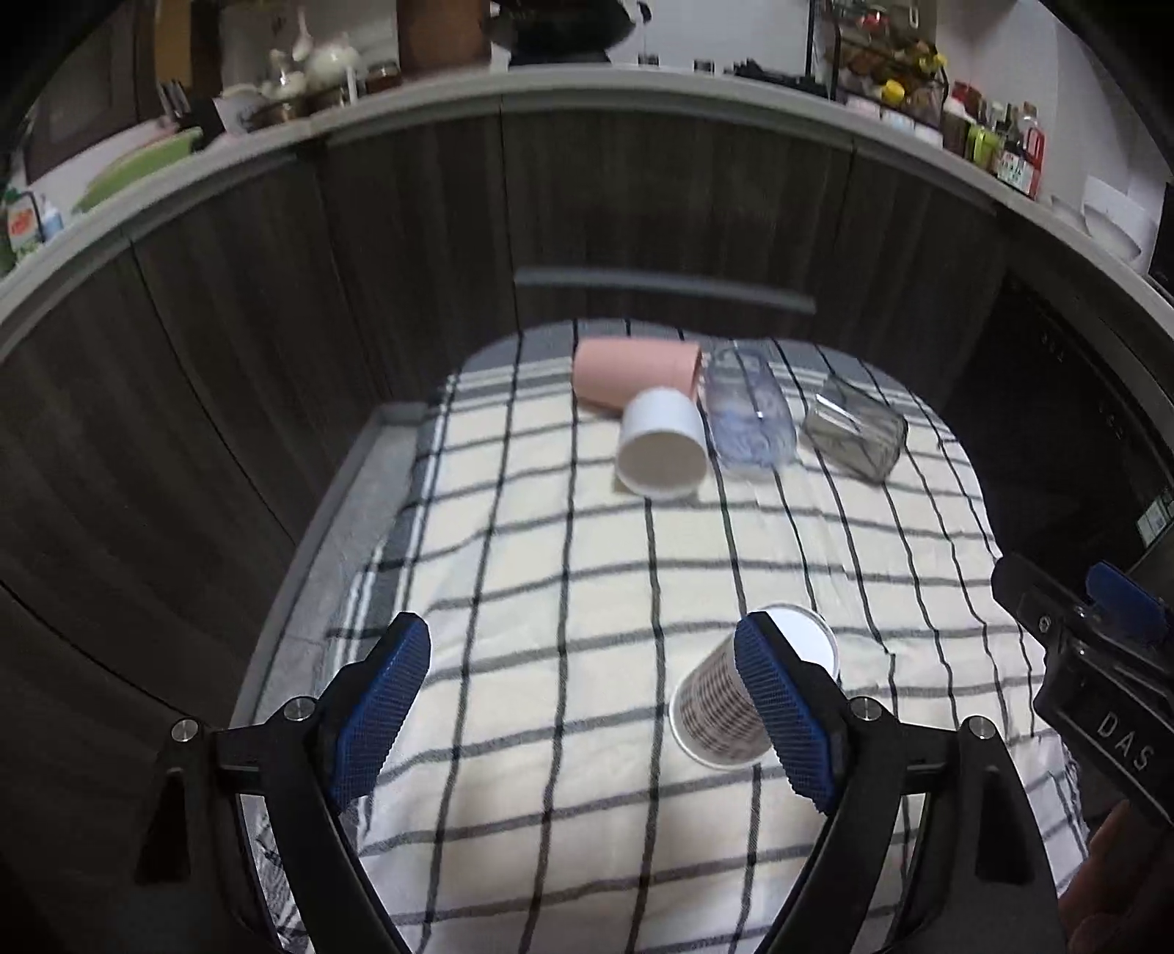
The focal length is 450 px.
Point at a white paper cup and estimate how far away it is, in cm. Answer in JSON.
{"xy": [661, 448], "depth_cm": 31.7}
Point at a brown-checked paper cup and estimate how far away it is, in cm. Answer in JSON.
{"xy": [716, 709], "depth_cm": 19.0}
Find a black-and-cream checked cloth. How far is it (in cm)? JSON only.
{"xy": [551, 529], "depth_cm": 33.1}
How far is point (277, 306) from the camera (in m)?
0.625
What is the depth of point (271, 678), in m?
0.689
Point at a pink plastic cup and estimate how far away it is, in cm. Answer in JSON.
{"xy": [635, 368], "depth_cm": 36.8}
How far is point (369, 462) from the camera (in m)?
1.061
